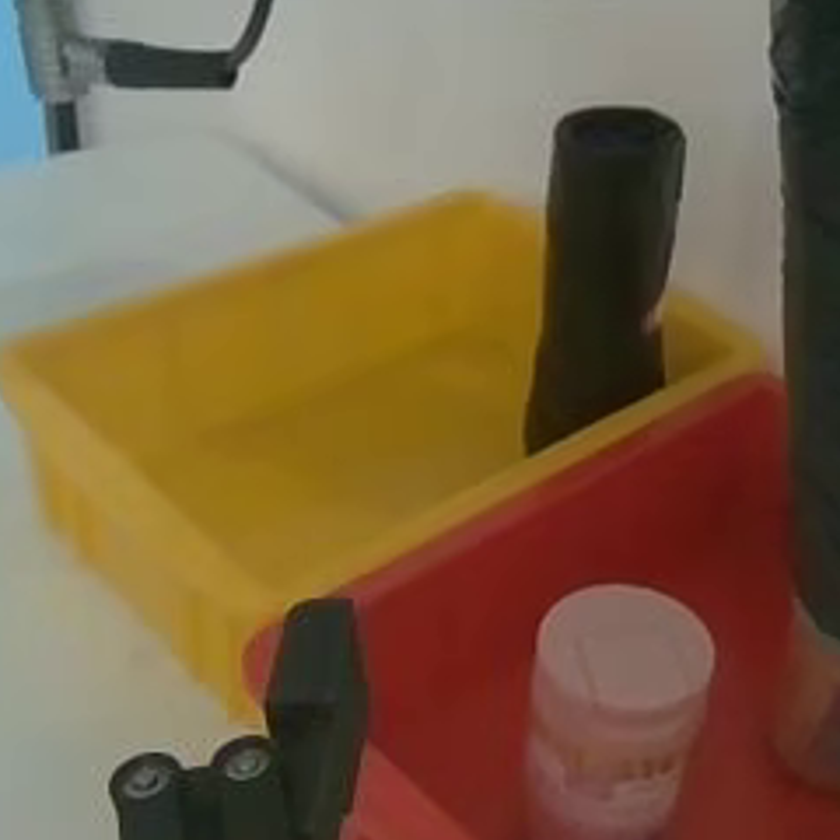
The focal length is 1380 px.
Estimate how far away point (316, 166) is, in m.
0.742
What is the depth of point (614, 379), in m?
0.502
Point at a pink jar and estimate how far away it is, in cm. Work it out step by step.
Location: (628, 656)
Opposite edges: (531, 730), (691, 747)
Apparent size = sqrt((691 - 531)^2 + (747 - 730)^2) = 161 px
True size ≈ 4.4 cm
Distance from the camera = focal length * true size / apparent size = 1380 * 4.4 / 161 = 37.7 cm
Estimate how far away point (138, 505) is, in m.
0.423
